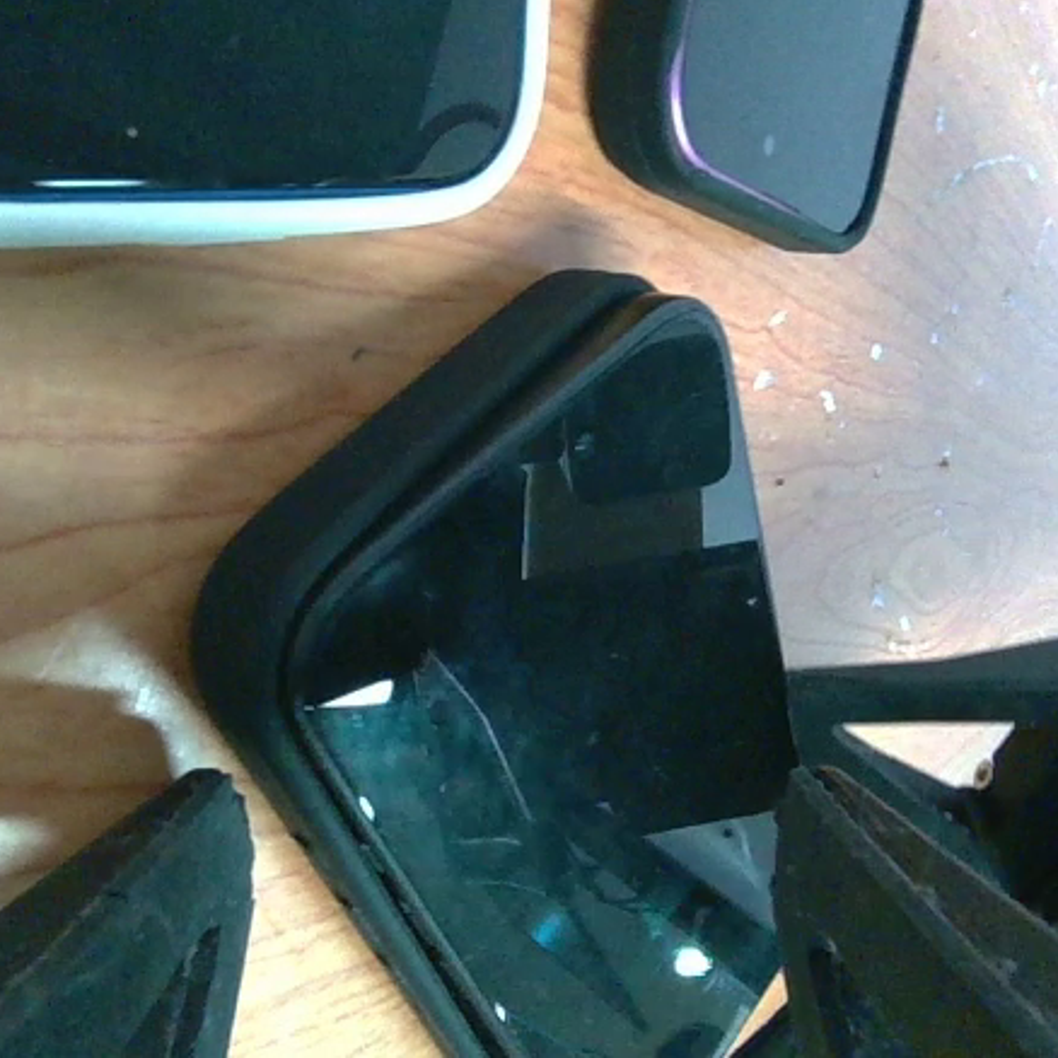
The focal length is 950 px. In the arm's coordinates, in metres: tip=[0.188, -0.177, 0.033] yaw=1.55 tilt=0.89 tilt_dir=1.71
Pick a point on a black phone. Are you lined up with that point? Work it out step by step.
Black phone: at (757, 18)
Spot straight below the gripper: (431, 783)
Offset right in the image ≈ 0.065 m
Offset up in the image ≈ 0.082 m
Image right, in the arm's axes = (cos(yaw), sin(yaw)) = (cos(1.55), sin(1.55)) = (0.021, 1.000)
Image up, in the arm's axes = (-sin(yaw), cos(yaw)) = (-1.000, 0.021)
Move = offset right * image right + offset up * image up = 0.065 * (0.021, 1.000) + 0.082 * (-1.000, 0.021) = (-0.081, 0.067) m
Target = tip + move = (0.188, -0.177) + (-0.081, 0.067) = (0.107, -0.110) m
Distance to move = sqrt((-0.081)^2 + 0.067^2) = 0.105 m
Lined up (within 0.02 m)? 0.105 >= 0.02, so no
